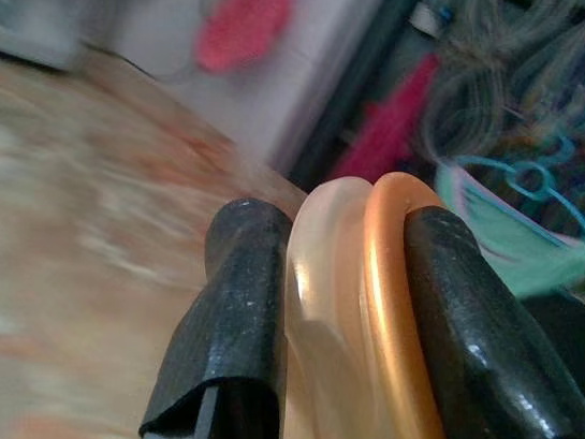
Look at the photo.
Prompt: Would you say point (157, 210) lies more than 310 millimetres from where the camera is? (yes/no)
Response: Yes

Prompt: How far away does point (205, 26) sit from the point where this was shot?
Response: 75.5 centimetres

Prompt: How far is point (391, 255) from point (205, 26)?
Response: 77.9 centimetres

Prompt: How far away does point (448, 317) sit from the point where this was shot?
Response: 6.3 centimetres

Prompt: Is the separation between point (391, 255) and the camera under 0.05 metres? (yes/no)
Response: No

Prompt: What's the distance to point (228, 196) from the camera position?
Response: 49.0 centimetres

